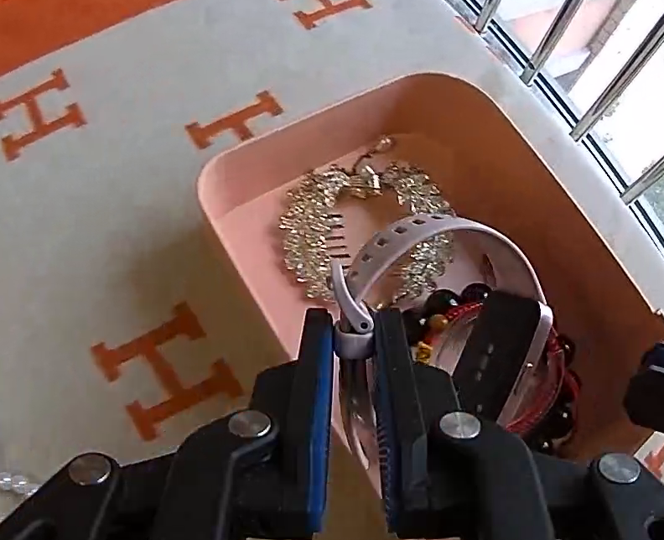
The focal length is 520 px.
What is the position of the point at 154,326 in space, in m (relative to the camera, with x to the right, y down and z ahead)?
(-0.072, 0.025, 0.203)

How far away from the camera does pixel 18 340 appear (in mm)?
191

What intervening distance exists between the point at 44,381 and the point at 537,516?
7.68 inches

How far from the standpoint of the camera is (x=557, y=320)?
219mm

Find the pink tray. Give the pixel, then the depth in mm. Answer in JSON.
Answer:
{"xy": [229, 205], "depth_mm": 211}

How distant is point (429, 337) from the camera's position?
20.1 centimetres

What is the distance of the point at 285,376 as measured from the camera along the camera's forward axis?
0.324 feet

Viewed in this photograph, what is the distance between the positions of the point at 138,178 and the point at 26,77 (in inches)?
3.92

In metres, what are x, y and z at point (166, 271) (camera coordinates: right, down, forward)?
(-0.070, 0.002, 0.211)

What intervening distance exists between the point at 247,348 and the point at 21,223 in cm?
12.1

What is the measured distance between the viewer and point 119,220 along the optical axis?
215mm

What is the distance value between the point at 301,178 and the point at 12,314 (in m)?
0.144

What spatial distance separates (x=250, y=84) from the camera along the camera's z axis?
24.6cm

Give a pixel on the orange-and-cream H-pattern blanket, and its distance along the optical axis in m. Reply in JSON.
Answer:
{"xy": [11, 231], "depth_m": 0.206}

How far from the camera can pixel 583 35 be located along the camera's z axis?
1432mm

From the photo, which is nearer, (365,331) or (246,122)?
(365,331)

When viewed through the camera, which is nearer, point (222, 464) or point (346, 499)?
point (222, 464)

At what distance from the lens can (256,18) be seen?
0.261 meters

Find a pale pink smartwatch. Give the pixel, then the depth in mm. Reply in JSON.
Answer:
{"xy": [501, 340], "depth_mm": 139}

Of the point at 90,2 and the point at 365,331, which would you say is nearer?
the point at 365,331
